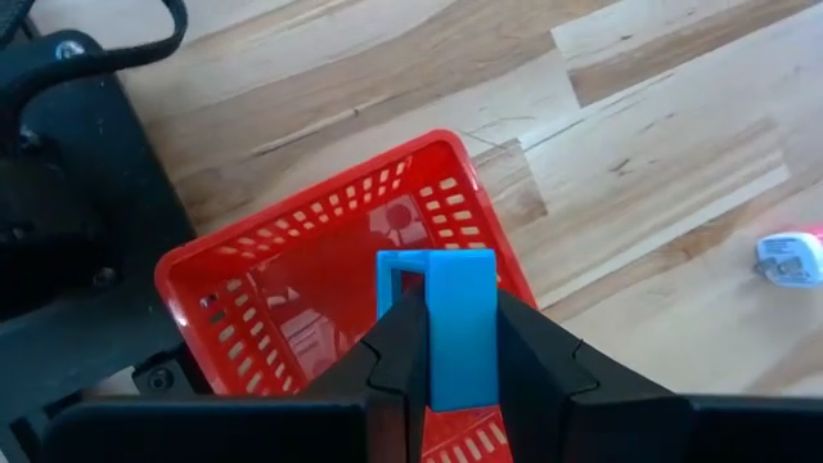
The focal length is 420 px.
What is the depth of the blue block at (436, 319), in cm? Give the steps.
Actual size ≈ 3.3 cm
Endpoints: (435, 250), (438, 412)
Size in the image = √((438 - 435)² + (412 - 250)²) = 162 px
Depth = focal length × actual size / size in the image = 420 × 3.3 / 162 = 8.6 cm
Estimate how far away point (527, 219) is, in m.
0.22
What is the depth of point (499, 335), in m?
0.08
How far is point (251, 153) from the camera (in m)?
0.19
